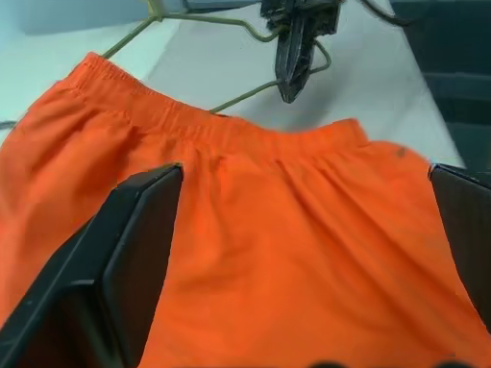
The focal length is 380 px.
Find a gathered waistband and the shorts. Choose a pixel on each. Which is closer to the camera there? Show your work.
Gathered waistband: at (190, 127), depth ≈ 31.8 cm
Shorts: at (310, 253), depth ≈ 25.0 cm
Comparison: 25.0 < 31.8
Answer: shorts
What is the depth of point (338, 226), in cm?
25.8
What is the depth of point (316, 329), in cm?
22.2
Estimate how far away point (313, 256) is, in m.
0.249
